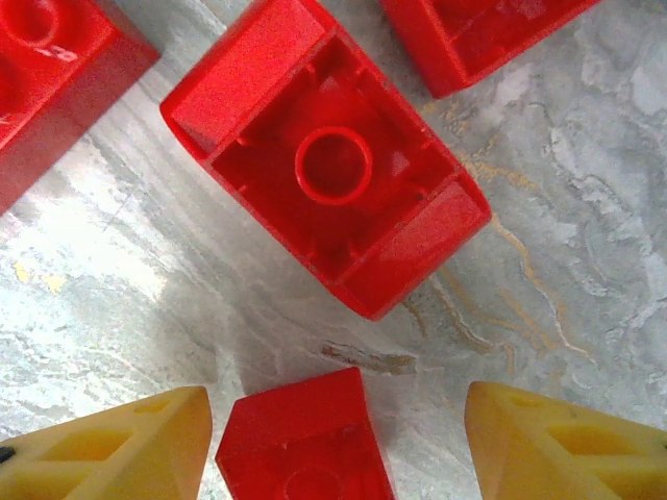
Operator: Tap the red plastic brick located at (286, 111) on its side farthest from the red lego located at (73, 54). Does it scoot left or right as the camera sees it? Answer in JSON.
Robot: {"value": "left"}
Operator: A hand reaching in from which edge of the photo is less likely to knock the red lego located at (73, 54), right or left? Answer in JSON.
Robot: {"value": "right"}
